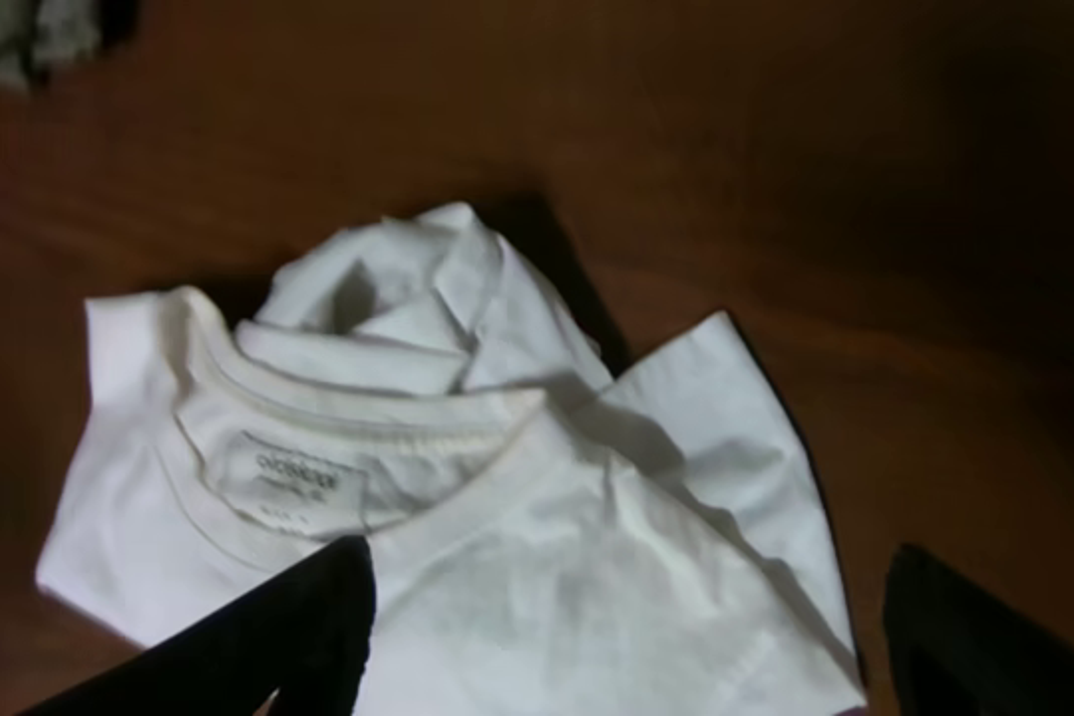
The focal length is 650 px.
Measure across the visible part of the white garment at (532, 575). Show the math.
Physical size ≈ 34.1 cm
Endpoints: (81, 443), (836, 665)
Size in the image = √((836 - 81)² + (665 - 443)²) = 787 px
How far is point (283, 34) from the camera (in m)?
0.32
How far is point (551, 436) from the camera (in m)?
0.24
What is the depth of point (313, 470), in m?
0.25
